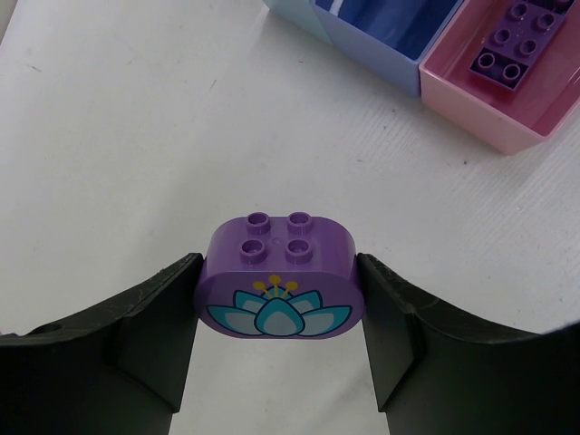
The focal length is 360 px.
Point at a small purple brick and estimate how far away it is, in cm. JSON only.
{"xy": [278, 278], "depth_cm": 12.0}
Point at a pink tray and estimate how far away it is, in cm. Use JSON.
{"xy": [514, 121], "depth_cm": 17.2}
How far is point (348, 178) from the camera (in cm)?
27.3
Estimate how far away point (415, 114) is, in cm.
25.4
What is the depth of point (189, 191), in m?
0.324
